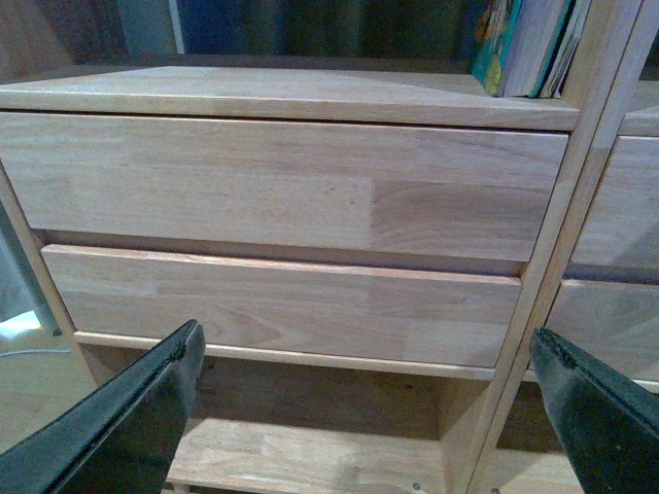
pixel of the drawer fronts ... (x=278, y=185)
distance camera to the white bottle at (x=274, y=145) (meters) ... No white bottle visible.
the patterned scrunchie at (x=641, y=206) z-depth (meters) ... No patterned scrunchie in this image.
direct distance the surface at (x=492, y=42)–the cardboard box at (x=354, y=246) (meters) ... Not found.
